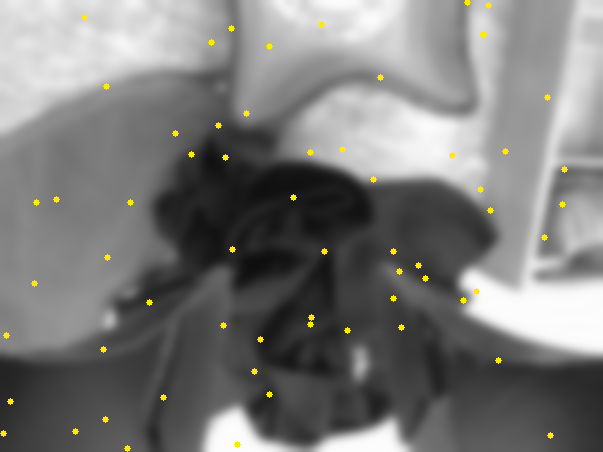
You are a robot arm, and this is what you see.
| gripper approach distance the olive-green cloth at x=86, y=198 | 45 mm |
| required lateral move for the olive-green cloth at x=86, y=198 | left |
